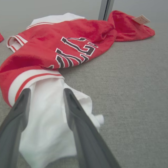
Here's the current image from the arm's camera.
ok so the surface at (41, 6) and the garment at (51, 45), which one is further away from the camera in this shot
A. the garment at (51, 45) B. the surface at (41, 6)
B. the surface at (41, 6)

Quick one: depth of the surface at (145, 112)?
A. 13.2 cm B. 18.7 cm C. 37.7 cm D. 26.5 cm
B. 18.7 cm

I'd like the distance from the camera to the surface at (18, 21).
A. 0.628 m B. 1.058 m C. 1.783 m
A. 0.628 m

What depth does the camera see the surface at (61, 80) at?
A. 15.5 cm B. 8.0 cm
A. 15.5 cm

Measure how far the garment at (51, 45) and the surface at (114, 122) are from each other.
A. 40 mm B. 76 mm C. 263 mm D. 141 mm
D. 141 mm

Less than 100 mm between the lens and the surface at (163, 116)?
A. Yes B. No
B. No

